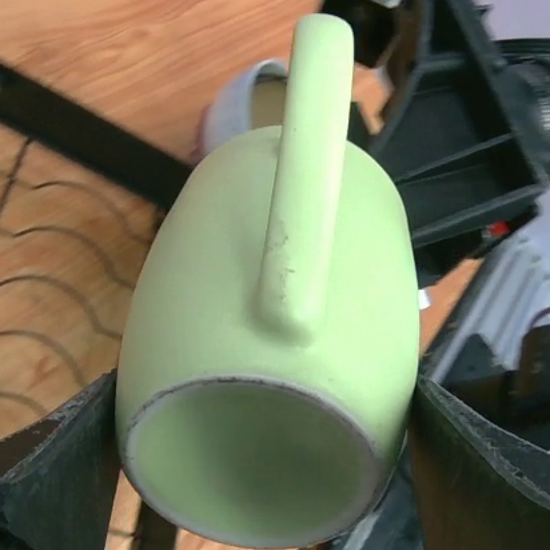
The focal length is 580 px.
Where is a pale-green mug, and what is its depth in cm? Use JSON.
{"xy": [270, 350], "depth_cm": 10.5}
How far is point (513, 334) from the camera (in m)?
0.653
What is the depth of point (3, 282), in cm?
31.6
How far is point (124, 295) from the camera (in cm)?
35.8
